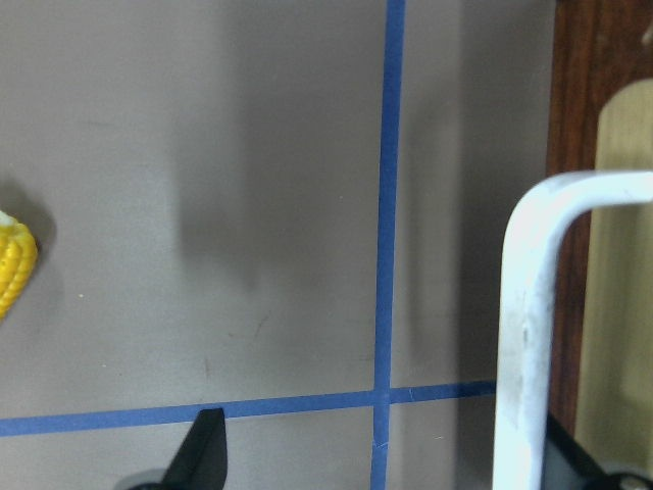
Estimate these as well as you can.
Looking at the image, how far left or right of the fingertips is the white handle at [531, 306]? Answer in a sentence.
In the left-right direction, the white handle at [531, 306] is displaced from the claw by 4.6 centimetres to the right.

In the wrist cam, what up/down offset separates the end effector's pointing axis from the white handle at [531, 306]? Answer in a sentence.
To bring the jaws onto the white handle at [531, 306] vertically in the wrist view, the gripper should travel 4.3 centimetres up.

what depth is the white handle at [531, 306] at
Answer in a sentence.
The distance between the lens and the white handle at [531, 306] is 13.7 centimetres.

